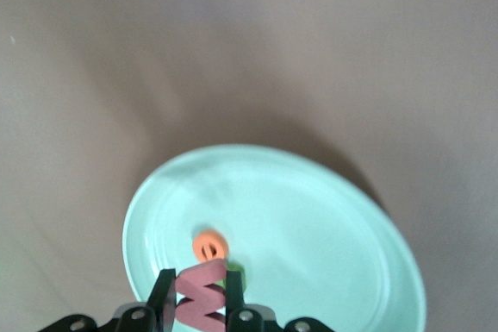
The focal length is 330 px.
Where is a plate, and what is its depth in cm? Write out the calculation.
Position in the image: (322, 254)
Edges: (131, 202), (422, 285)
Span in pixels = √((422 - 131)² + (285 - 202)²) = 303 px
Real span ≈ 18.0 cm
Distance = focal length × real span / span in pixels = 330 × 18.0 / 303 = 19.6 cm
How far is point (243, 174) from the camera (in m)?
0.204
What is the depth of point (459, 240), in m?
0.185
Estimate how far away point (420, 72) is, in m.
0.163
